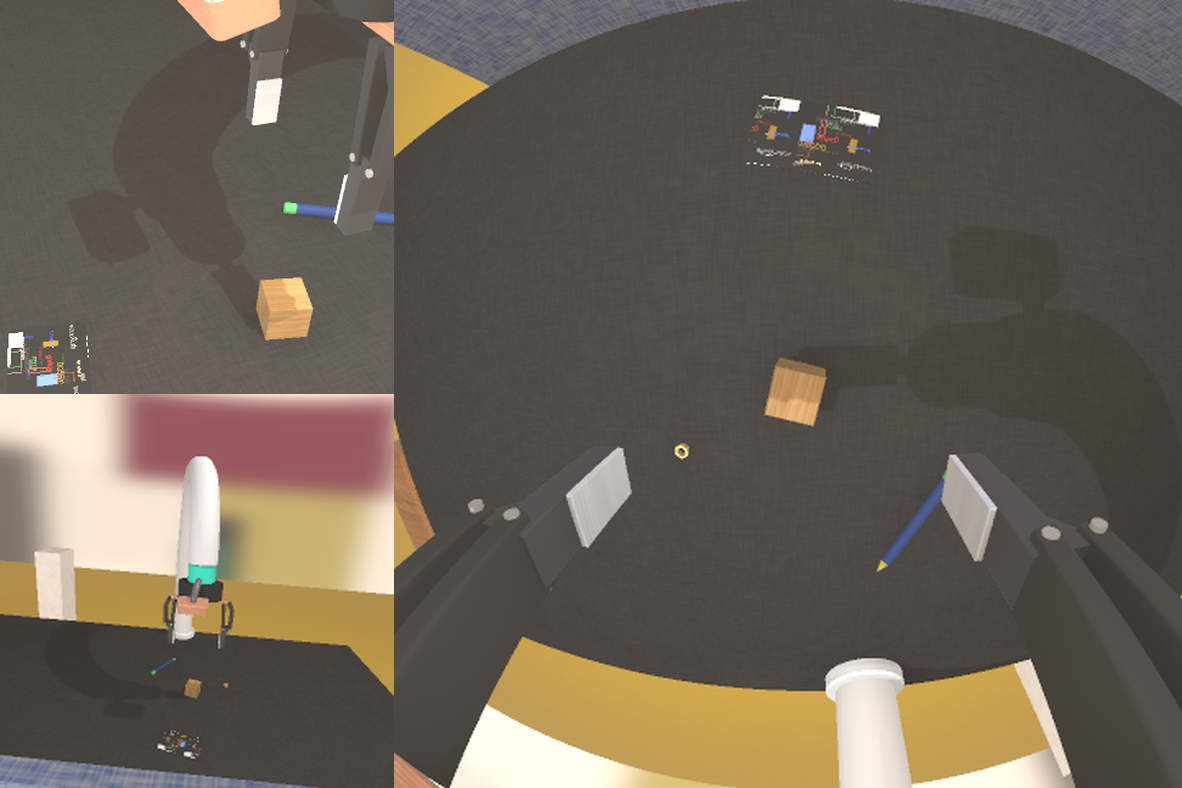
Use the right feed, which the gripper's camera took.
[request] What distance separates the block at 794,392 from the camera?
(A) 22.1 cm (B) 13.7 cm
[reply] A
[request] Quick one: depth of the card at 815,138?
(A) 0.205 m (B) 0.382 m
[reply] A
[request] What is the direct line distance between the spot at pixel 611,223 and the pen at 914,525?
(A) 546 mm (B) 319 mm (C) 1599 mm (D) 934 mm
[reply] B
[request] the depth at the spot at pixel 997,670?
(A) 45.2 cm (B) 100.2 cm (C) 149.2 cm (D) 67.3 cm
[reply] C
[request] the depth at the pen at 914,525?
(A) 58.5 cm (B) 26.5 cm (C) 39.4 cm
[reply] B
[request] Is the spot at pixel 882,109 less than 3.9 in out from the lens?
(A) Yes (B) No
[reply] B
